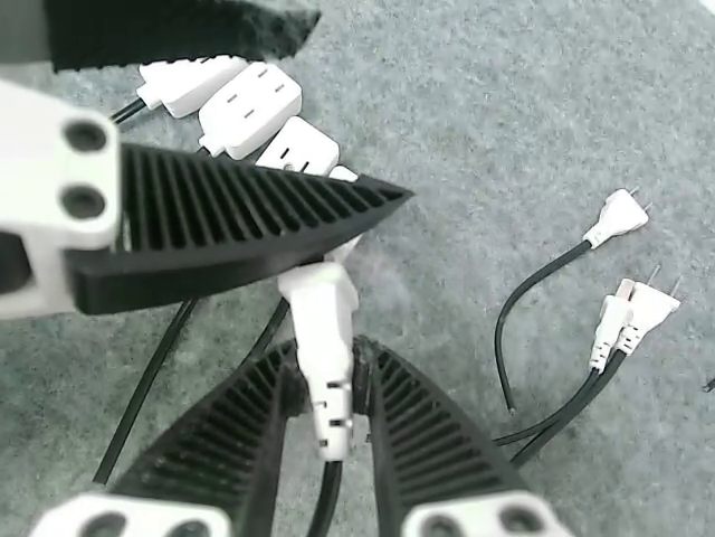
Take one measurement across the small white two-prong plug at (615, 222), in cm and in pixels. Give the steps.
Actual size: about 2.1 cm
Opposite edges: (605, 201), (622, 234)
Apparent size = sqrt((622 - 605)^2 + (234 - 201)^2) = 37 px
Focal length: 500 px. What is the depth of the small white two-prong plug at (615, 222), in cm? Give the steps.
Distance = focal length * actual size / apparent size = 500 * 2.1 / 37 = 28.4 cm
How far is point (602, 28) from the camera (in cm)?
33.2
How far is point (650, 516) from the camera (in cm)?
24.2
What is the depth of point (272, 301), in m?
0.243
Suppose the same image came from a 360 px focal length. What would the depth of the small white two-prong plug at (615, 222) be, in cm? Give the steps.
Distance = focal length * actual size / apparent size = 360 * 2.1 / 37 = 20.4 cm
